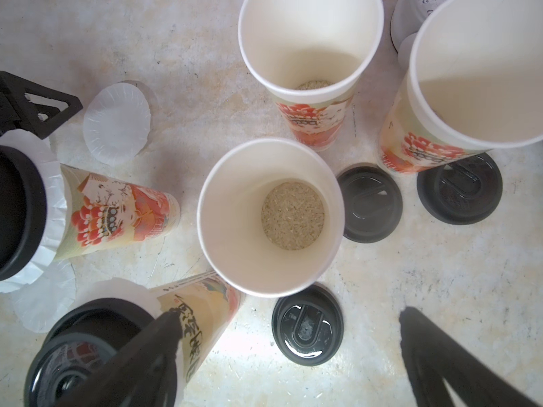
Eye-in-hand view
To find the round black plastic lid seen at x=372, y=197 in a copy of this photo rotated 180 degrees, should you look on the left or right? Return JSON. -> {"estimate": "left"}
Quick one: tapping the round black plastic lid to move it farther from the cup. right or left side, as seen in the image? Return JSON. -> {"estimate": "right"}
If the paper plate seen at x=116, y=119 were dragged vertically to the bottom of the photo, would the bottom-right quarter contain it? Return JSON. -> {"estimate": "no"}
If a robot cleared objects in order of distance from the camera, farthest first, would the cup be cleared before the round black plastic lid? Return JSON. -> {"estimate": "no"}
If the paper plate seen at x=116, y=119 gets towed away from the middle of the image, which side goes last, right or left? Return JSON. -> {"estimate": "right"}
